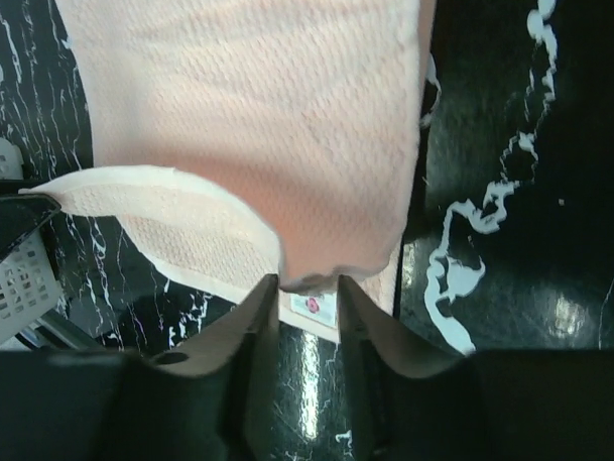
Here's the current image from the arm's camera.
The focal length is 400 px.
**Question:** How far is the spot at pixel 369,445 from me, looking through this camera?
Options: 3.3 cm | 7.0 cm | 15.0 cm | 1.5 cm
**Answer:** 7.0 cm

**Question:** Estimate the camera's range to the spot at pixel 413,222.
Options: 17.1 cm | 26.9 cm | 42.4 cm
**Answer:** 17.1 cm

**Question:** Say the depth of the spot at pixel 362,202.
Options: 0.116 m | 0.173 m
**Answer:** 0.173 m

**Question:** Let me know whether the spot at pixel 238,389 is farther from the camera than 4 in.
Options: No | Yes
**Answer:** No

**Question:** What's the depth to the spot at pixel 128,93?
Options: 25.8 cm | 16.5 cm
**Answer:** 25.8 cm

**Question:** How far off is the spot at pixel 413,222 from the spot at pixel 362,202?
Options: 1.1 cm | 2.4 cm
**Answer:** 2.4 cm

